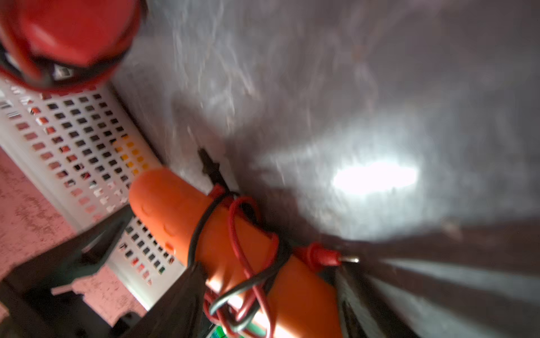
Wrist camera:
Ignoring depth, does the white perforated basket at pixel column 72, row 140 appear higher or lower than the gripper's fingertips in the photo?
The white perforated basket at pixel column 72, row 140 is higher in the photo.

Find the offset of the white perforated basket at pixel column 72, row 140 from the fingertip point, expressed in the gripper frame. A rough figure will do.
Should be 21 cm to the left, 2 cm up and 13 cm forward.

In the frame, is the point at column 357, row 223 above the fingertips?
Yes.

